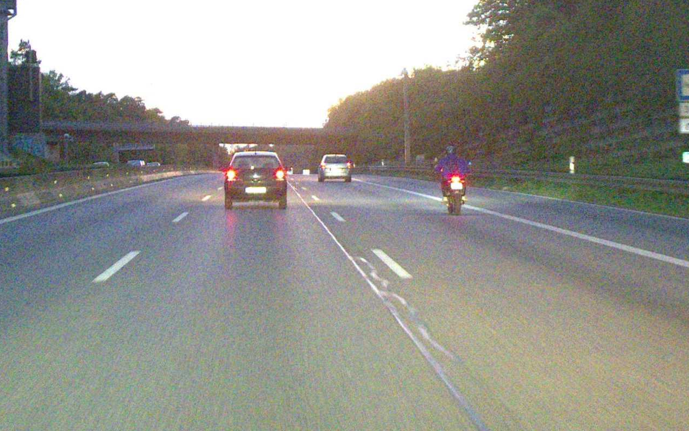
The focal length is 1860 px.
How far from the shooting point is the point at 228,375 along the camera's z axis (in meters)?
12.2

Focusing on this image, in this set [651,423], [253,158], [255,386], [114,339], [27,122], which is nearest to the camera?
[651,423]

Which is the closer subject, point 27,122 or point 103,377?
point 103,377

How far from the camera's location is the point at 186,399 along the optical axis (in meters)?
11.0

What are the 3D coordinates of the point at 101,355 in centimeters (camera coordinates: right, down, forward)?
(-174, 99, 1330)

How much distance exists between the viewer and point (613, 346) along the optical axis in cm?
1408

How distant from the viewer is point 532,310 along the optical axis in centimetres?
1714

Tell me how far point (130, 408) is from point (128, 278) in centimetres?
1029

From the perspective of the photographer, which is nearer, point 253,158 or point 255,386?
point 255,386

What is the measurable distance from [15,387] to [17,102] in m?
44.5

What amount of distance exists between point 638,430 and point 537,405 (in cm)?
103

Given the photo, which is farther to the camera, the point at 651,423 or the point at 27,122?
the point at 27,122

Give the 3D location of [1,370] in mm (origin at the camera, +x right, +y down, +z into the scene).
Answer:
(-2283, 1027, 12347)

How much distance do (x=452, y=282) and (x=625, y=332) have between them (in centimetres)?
524

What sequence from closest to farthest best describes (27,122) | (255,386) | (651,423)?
(651,423)
(255,386)
(27,122)

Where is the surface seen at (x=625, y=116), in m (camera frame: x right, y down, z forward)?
(11.62, -4.06, 77.30)

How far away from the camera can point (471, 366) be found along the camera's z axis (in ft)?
42.8

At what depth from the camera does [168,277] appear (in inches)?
822

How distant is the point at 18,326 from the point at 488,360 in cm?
437

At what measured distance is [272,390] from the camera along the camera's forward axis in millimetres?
11421

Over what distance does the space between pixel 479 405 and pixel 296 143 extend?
3509cm

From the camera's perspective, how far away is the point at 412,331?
15.1 meters

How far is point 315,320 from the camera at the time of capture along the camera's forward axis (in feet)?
52.6
